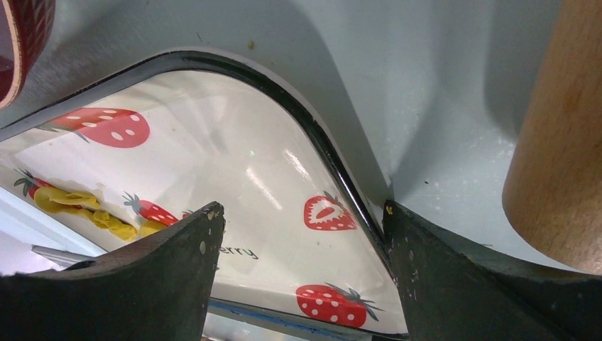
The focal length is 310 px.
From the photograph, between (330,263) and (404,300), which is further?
(330,263)

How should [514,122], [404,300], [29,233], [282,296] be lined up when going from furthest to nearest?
[29,233] → [282,296] → [404,300] → [514,122]

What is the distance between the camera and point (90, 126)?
175 millimetres

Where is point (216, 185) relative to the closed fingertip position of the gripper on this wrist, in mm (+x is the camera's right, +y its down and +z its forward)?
(-50, -9, 30)

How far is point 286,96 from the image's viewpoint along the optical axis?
0.365 feet

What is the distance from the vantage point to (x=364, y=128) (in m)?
0.116

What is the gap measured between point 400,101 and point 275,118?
1.84 inches

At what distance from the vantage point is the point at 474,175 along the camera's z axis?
0.115 metres

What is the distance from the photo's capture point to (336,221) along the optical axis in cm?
16.5

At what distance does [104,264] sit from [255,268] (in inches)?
8.09

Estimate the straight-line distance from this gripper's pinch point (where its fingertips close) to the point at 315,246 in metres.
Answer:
0.056

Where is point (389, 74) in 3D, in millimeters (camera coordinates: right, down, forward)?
(27, -31, 96)

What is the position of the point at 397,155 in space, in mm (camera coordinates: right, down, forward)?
(37, -7, 120)

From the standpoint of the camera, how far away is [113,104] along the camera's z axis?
0.487 ft

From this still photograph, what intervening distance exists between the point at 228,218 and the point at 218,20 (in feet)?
0.457

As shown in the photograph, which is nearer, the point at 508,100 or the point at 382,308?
the point at 508,100

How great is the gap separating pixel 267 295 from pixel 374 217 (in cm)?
21.5

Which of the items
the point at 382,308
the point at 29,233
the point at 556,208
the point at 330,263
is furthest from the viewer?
the point at 29,233

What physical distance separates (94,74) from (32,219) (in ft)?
1.470

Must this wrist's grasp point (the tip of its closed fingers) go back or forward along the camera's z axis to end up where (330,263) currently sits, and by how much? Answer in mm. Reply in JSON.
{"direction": "forward", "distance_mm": 60}

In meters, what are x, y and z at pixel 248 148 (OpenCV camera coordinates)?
(-0.026, -0.011, 0.142)

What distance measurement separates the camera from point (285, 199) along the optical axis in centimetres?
16.5

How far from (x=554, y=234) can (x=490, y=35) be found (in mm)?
53

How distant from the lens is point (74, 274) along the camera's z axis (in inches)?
2.42

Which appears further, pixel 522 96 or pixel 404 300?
pixel 404 300

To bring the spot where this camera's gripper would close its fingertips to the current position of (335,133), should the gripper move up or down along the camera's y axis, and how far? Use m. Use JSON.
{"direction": "up", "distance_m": 0.033}

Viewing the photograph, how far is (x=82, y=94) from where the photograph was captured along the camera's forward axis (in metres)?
0.146
